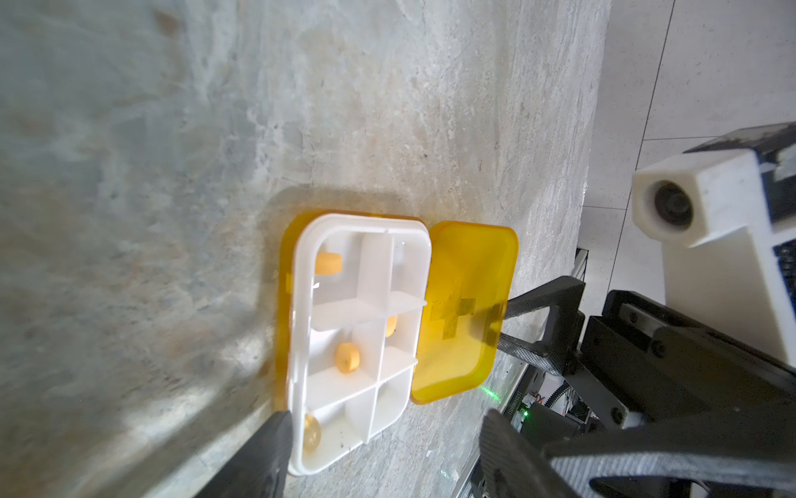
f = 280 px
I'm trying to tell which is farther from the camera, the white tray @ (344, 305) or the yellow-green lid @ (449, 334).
The yellow-green lid.
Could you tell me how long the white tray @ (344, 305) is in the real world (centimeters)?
About 9.5 cm.
